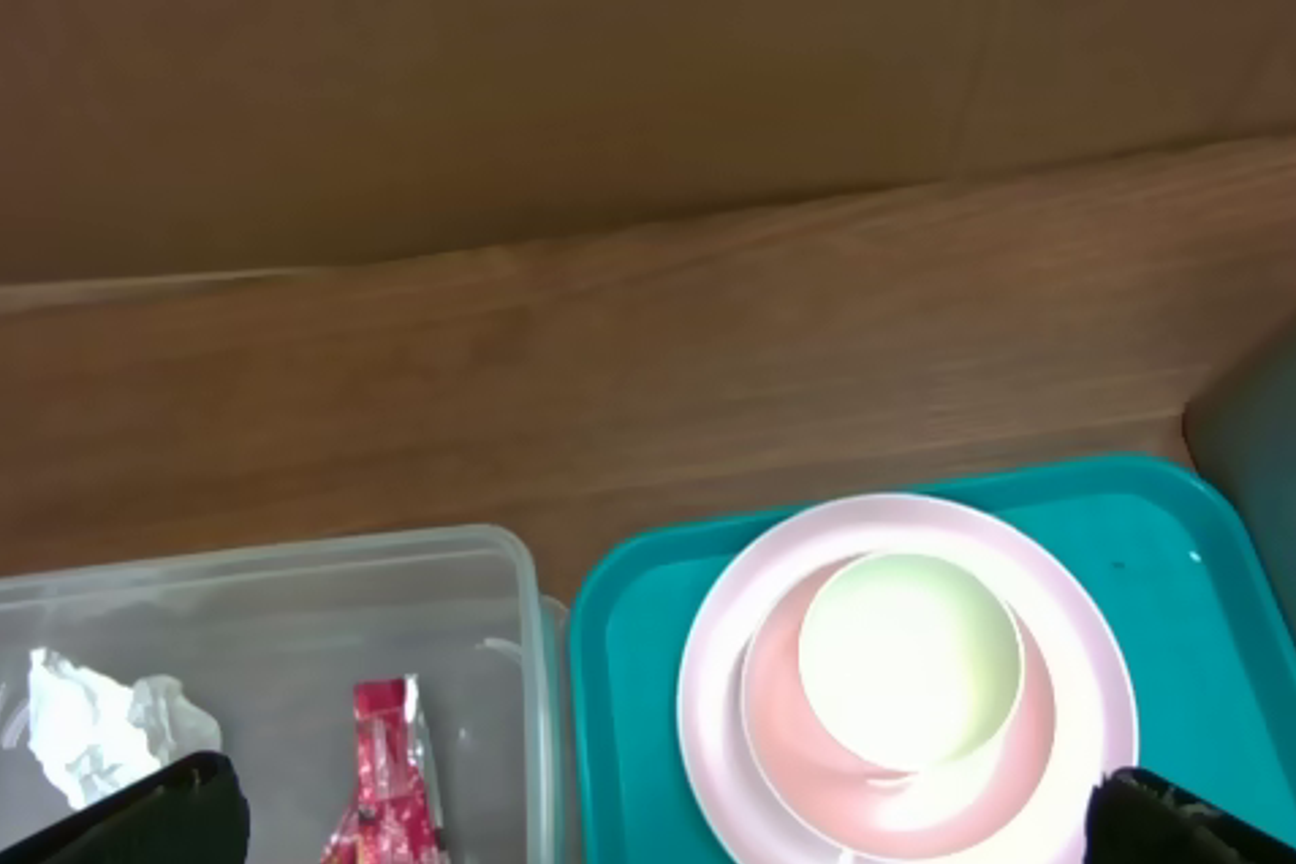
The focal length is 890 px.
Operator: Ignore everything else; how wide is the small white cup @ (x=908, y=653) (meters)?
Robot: 0.074
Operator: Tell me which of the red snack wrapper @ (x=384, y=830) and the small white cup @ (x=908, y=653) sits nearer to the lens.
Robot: small white cup
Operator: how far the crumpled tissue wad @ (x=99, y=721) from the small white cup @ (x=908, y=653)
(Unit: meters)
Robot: 0.329
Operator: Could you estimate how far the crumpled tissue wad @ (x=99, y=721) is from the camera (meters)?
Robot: 0.366
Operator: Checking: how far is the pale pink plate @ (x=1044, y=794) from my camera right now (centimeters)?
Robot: 34.9
